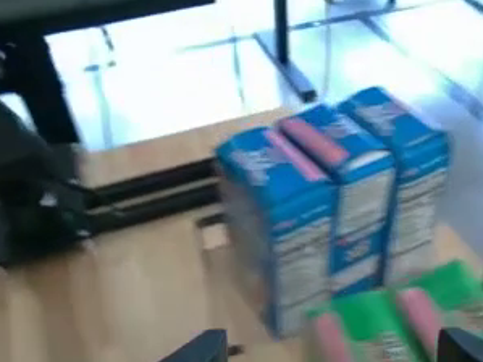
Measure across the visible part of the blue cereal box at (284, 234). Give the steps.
Actual size ≈ 13.5 cm
Edge pixels: (266, 128), (300, 327)
Size in the image = √((300 - 266)² + (327 - 128)²) = 202 px
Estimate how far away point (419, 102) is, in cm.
246.2
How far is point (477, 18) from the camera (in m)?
3.075
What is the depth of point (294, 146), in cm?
31.9
